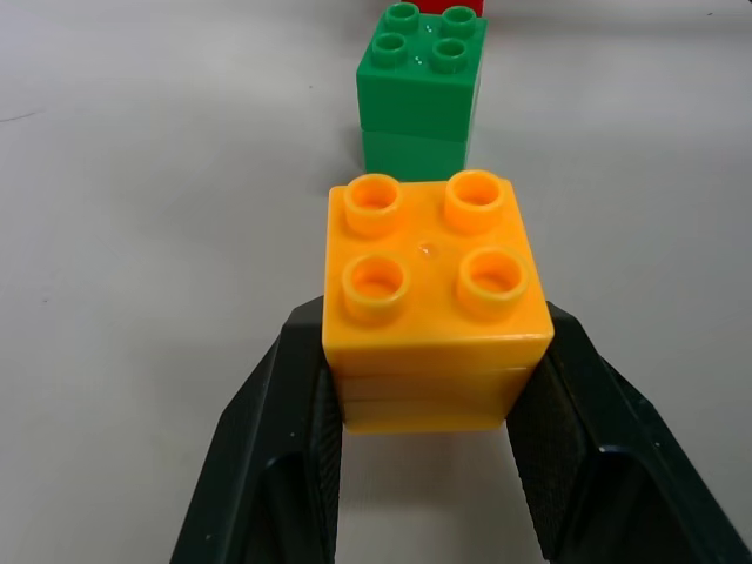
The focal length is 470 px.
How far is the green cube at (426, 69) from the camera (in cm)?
12.3
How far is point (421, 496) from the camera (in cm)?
8.5
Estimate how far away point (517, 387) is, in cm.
7.6
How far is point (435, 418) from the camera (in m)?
0.08
